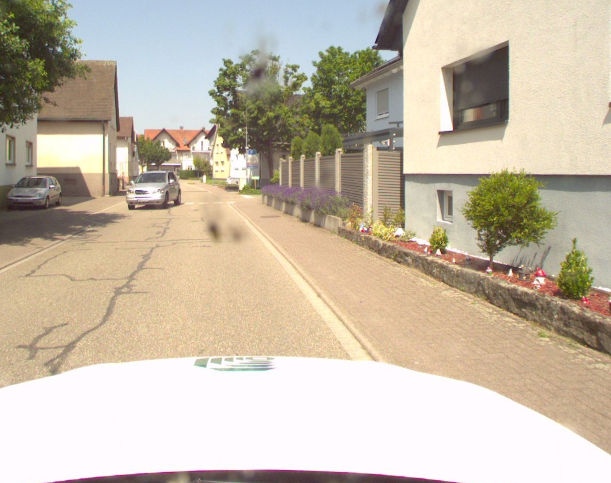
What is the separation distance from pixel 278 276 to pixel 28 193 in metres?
16.9

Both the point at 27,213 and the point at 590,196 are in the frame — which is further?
the point at 27,213

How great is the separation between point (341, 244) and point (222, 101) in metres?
28.7

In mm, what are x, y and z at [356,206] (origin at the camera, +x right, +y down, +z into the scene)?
(1184, -920, 12857)

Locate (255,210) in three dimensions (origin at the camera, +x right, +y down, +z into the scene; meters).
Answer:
(-2.18, -1.25, 20.20)

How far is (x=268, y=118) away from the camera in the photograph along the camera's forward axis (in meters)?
34.1

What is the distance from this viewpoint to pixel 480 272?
278 inches

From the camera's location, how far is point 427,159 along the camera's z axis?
10.4 meters

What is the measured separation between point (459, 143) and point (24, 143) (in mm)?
23363

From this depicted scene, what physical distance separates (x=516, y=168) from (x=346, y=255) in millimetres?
3065

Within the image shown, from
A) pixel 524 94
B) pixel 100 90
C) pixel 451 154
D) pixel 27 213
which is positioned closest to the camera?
pixel 524 94

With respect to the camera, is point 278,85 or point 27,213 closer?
point 27,213

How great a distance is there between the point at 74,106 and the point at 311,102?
17.3 meters

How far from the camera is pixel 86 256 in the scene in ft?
30.2

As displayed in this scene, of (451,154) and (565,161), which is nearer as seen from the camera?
(565,161)

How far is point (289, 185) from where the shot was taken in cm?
2101

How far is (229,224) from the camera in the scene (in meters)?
15.3

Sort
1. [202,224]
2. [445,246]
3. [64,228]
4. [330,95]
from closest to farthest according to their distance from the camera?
[445,246], [64,228], [202,224], [330,95]

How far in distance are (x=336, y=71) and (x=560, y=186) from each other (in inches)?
1317

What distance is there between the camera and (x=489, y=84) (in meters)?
8.61

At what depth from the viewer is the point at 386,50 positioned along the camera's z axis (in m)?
11.7

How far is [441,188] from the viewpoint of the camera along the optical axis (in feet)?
32.7

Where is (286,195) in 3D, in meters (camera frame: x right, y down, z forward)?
(-0.78, -1.64, 17.47)
